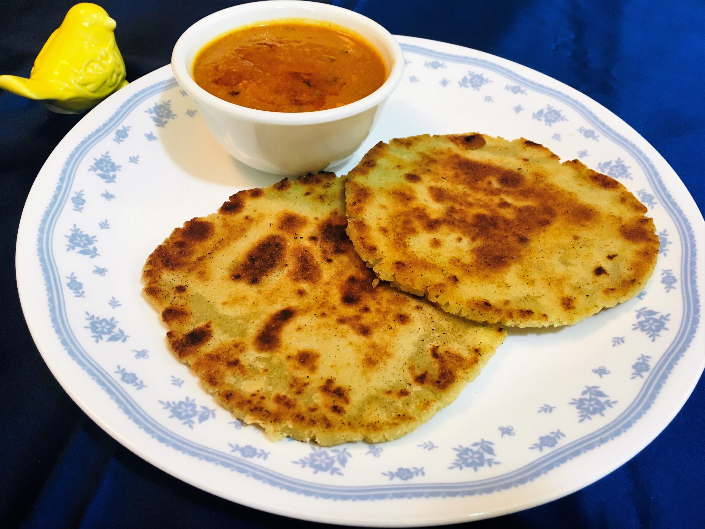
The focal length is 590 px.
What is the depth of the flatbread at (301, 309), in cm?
21.4
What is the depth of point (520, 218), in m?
0.229
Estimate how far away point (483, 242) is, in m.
0.229
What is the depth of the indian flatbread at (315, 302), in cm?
21.4
